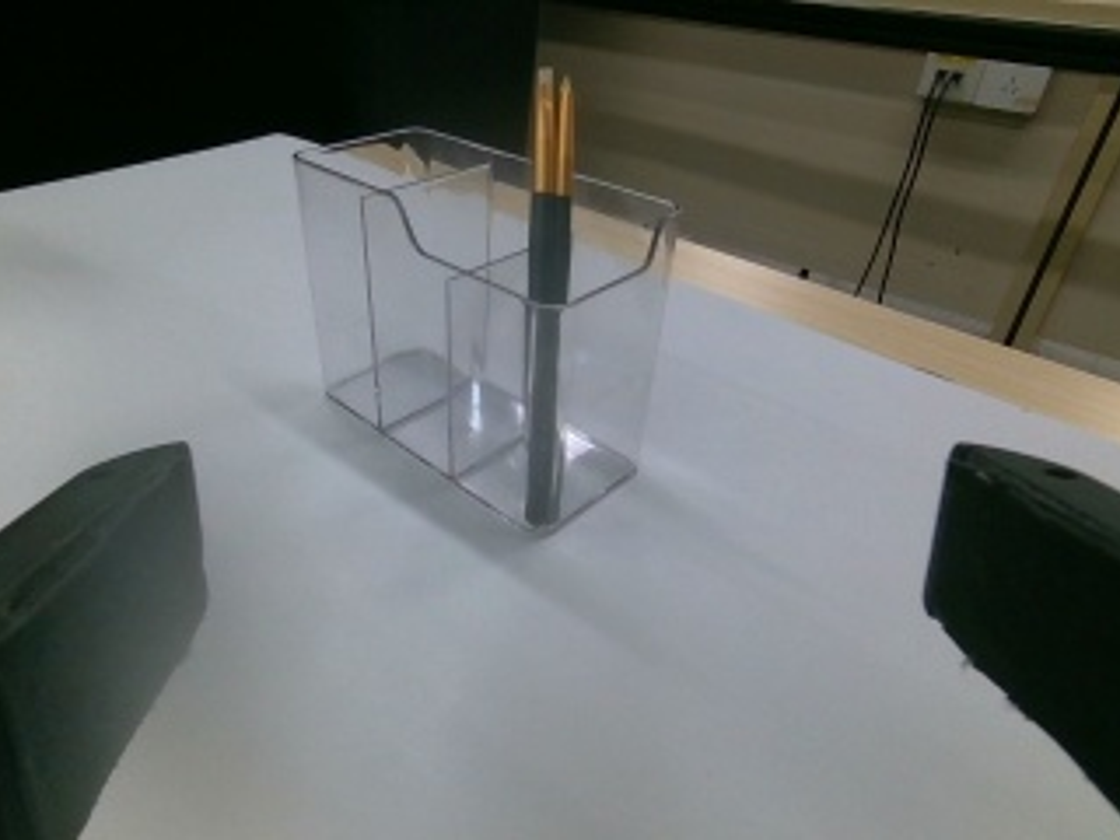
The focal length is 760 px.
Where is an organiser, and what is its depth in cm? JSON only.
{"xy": [488, 316], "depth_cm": 22.0}
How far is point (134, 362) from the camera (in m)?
0.34
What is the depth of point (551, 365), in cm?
21.4
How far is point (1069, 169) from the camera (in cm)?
115.6
